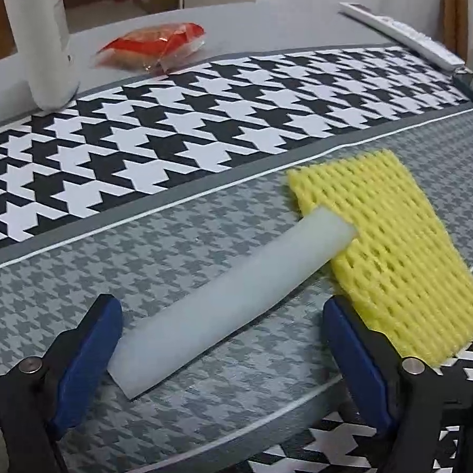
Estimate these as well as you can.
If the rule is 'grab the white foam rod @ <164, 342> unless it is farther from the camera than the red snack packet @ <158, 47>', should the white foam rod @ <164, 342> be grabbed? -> Yes
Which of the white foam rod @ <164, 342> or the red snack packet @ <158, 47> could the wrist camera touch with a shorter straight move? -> The white foam rod
